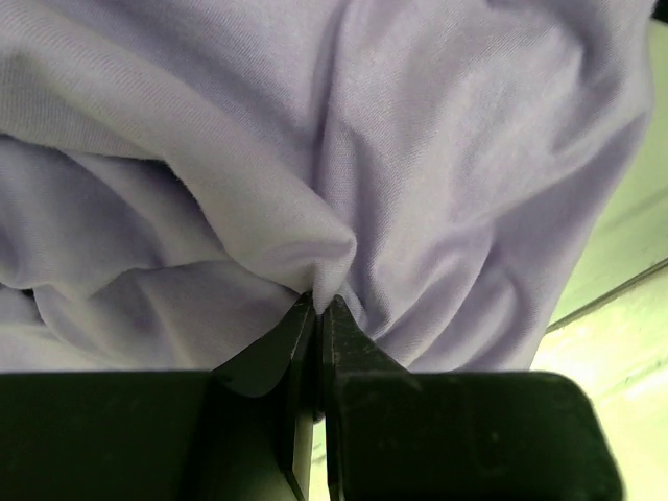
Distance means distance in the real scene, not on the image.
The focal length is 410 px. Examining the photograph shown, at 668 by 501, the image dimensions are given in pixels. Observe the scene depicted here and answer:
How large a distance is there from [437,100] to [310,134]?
0.045m

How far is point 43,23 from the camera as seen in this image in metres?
0.097

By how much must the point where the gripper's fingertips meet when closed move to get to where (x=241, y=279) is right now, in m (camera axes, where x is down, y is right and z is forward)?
(-0.008, -0.030, 0.002)

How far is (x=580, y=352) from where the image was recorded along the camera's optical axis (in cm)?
27.7

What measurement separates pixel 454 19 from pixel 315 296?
9.9 cm

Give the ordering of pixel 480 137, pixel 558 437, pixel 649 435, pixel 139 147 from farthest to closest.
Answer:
1. pixel 649 435
2. pixel 480 137
3. pixel 139 147
4. pixel 558 437

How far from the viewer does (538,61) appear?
13.4cm

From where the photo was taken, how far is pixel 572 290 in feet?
0.795

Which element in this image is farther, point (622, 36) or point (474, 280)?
point (474, 280)

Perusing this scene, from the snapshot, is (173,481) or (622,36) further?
(622,36)

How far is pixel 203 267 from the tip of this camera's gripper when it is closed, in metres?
0.047

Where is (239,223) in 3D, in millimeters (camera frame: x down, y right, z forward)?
(-10, -30, 127)

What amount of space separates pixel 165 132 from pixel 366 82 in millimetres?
66

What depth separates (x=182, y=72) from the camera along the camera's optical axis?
12.8 cm

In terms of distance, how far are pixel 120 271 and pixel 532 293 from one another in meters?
0.172

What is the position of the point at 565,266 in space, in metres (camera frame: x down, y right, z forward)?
(0.005, 0.105, 0.186)

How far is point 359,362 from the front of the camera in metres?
0.083

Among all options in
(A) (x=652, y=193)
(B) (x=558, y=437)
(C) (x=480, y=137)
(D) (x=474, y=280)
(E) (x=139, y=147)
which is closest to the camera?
(B) (x=558, y=437)

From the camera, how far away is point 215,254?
14.8 centimetres

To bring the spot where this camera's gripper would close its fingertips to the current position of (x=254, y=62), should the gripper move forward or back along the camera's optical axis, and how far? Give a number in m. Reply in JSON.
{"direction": "back", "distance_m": 0.022}

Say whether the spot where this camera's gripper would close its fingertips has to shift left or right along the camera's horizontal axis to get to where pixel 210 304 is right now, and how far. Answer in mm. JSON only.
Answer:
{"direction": "left", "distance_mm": 42}

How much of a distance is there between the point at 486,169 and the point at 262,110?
0.083m

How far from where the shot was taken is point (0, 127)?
0.112 metres

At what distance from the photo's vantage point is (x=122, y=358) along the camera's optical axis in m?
0.156

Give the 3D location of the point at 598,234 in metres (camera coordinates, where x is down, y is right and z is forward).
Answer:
(-0.012, 0.144, 0.223)

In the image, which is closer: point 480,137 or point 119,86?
point 119,86

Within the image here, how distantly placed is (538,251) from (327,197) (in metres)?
0.106
